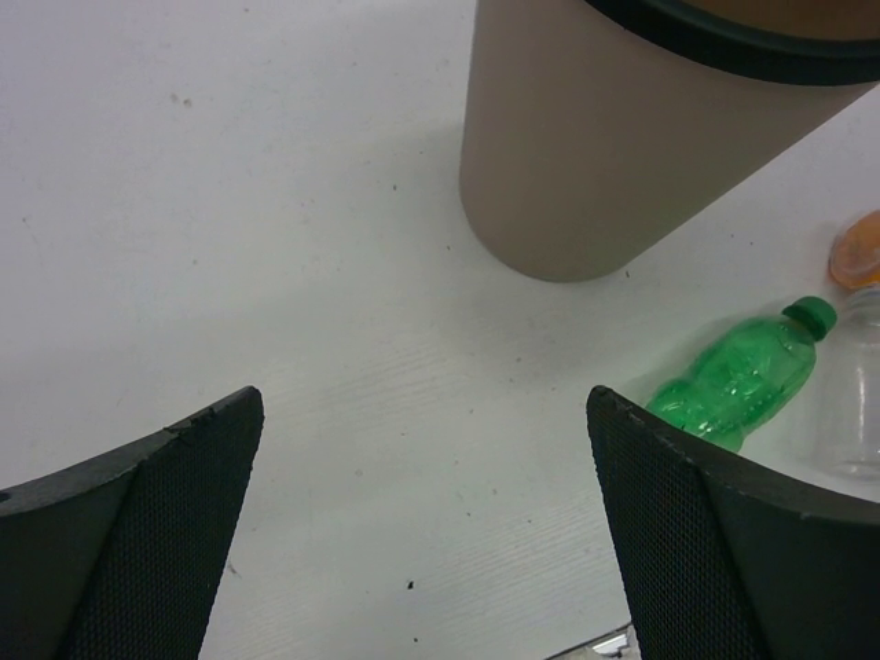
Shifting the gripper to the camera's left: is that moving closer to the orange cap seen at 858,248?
no
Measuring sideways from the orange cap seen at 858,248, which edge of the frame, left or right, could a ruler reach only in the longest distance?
left
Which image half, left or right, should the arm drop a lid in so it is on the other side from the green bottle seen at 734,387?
left
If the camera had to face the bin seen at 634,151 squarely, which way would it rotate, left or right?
right
